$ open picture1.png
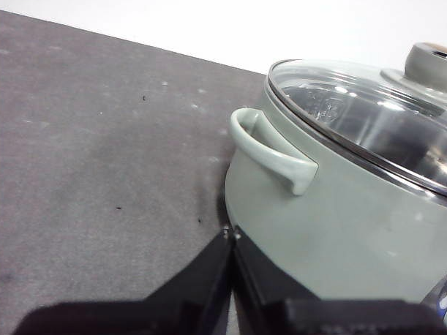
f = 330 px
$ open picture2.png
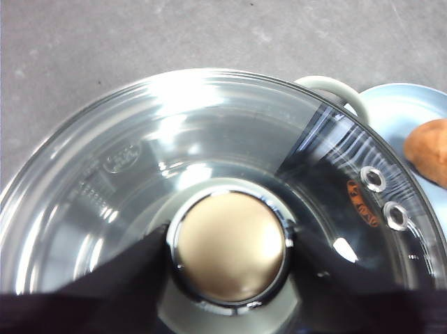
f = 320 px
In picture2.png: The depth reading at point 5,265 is 0.162 meters.
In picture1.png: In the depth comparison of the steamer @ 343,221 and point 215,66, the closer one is the steamer @ 343,221.
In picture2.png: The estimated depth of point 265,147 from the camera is 0.203 meters.
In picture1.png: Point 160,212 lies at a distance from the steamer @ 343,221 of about 0.168 meters.
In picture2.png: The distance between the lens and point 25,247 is 0.168 meters.
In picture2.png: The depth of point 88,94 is 0.359 meters.
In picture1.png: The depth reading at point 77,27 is 0.701 meters.
